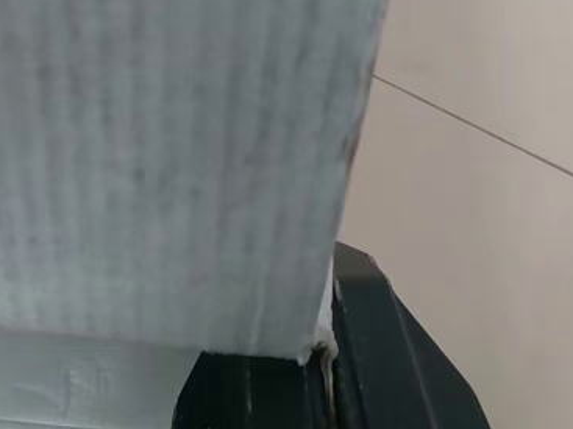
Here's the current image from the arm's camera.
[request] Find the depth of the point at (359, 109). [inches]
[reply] It's roughly 2.2 inches from the lens.
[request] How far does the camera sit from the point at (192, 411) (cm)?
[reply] It's roughly 6.1 centimetres from the lens.
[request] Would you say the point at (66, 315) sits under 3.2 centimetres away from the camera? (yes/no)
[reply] no
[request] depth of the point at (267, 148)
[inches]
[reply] Approximately 2.2 inches.
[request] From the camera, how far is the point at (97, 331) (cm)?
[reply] Looks like 6.6 centimetres.
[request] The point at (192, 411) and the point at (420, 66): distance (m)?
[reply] Just about 0.144 metres.
